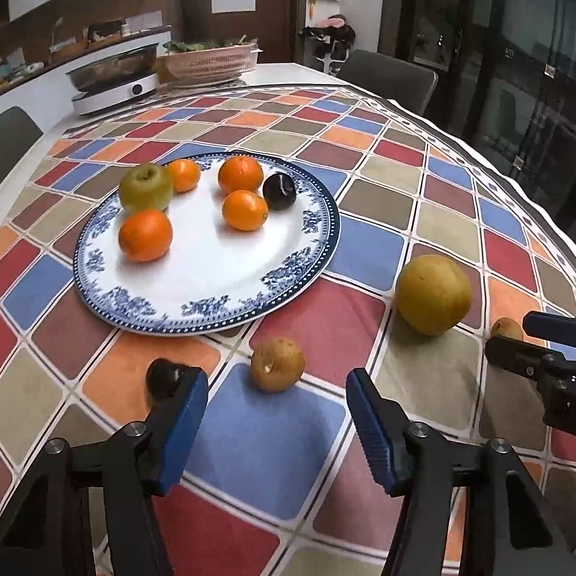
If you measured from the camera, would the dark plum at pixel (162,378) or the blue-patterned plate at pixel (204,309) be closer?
the dark plum
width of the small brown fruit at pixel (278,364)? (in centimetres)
2.7 cm
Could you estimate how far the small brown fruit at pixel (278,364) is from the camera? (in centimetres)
13.4 cm
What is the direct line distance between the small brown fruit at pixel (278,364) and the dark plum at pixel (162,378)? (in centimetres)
5.6 cm
